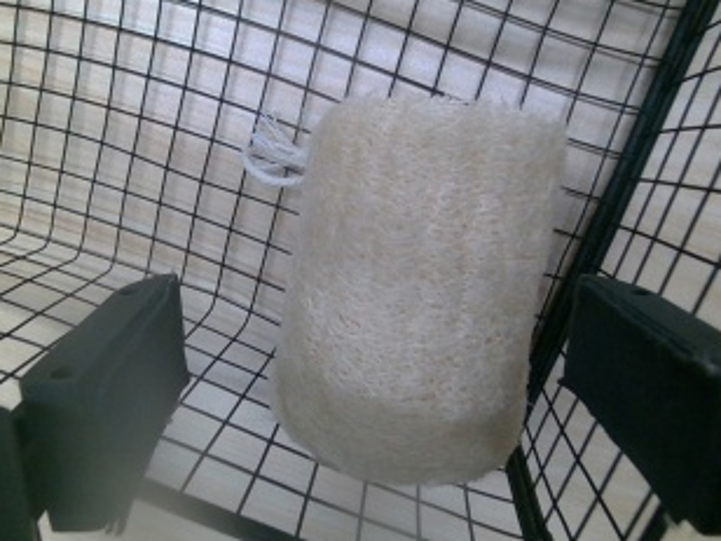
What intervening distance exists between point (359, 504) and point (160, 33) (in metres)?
0.18

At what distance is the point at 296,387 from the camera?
11.4cm

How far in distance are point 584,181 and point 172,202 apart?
13.1 cm

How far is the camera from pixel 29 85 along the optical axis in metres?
0.17

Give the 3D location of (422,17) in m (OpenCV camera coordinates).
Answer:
(0.018, -0.073, 0.148)

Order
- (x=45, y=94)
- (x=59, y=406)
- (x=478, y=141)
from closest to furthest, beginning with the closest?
(x=59, y=406)
(x=478, y=141)
(x=45, y=94)

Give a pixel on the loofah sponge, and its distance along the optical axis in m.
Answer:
(417, 282), 0.101 m

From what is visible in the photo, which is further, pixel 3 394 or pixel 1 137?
pixel 3 394

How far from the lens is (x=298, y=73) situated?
15.6cm

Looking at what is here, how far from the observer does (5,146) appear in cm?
17.5

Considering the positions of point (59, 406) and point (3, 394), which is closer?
point (59, 406)

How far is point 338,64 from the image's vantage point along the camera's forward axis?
15.4 centimetres

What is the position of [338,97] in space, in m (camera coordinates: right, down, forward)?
(-0.007, -0.053, 0.156)

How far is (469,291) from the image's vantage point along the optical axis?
0.10 m

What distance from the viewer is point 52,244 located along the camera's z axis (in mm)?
180

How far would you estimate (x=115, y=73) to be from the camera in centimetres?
16.4

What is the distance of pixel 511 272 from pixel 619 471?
110 millimetres

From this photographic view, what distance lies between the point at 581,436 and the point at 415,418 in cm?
9.3
